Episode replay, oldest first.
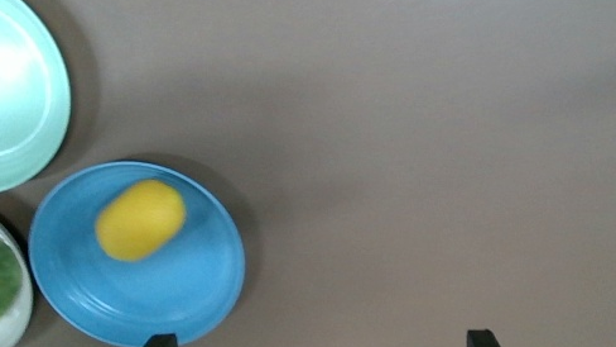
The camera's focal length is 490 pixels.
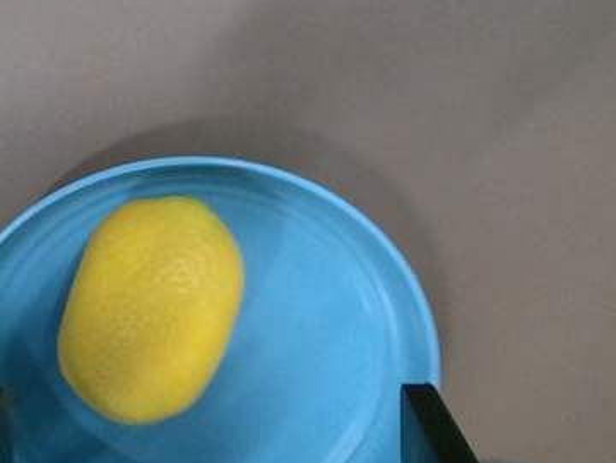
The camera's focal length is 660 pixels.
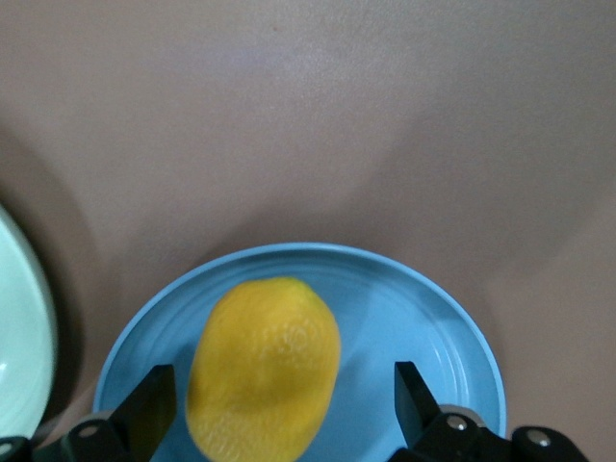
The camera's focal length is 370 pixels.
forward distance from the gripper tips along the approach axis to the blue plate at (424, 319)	2.2 centimeters
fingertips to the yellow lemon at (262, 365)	3.1 centimeters
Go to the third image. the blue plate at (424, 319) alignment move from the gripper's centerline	right: 6.7 centimeters and up: 1.4 centimeters
